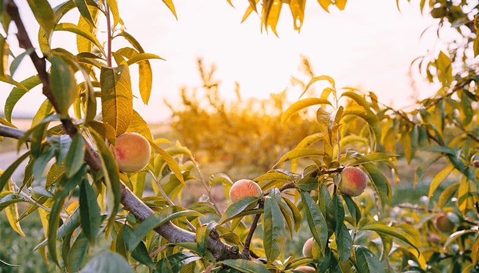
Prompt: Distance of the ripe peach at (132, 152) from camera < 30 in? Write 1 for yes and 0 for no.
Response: 0

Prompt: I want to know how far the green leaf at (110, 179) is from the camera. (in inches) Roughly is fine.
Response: 36

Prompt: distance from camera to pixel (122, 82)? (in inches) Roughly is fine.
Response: 41

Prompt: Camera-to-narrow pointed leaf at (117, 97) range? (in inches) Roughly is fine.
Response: 41

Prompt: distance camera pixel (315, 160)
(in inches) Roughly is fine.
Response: 48

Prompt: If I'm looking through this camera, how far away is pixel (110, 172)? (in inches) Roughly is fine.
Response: 36

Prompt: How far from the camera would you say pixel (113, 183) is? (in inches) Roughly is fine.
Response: 36

